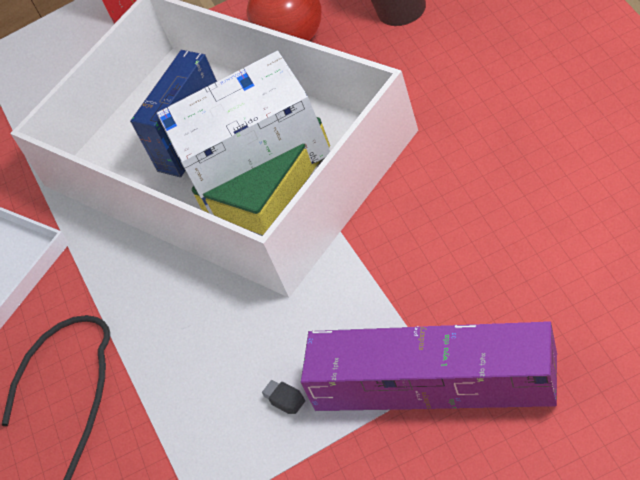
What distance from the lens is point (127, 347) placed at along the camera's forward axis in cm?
104.8

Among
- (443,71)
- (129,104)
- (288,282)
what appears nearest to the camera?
(288,282)

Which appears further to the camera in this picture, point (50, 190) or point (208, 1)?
point (208, 1)

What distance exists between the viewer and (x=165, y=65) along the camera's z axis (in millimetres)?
1251

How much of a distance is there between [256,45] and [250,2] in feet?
0.191

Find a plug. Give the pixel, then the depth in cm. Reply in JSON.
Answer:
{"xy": [284, 397], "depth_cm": 96.4}

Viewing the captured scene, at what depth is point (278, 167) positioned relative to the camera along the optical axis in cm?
107.4

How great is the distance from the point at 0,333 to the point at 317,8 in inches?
16.56

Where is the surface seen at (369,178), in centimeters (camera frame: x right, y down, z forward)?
(4.2, -5.3, 107.5)

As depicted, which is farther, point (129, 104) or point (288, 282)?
point (129, 104)

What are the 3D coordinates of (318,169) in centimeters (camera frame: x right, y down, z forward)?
(-0.1, -5.7, 101.3)

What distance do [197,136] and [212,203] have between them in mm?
61

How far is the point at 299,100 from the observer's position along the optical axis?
105.1 cm

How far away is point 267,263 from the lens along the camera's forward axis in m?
1.007

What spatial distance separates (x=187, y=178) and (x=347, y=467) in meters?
0.344

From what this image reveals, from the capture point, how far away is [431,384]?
0.909 metres

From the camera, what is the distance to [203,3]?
2.516 m

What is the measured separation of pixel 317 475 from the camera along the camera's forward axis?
0.929 metres
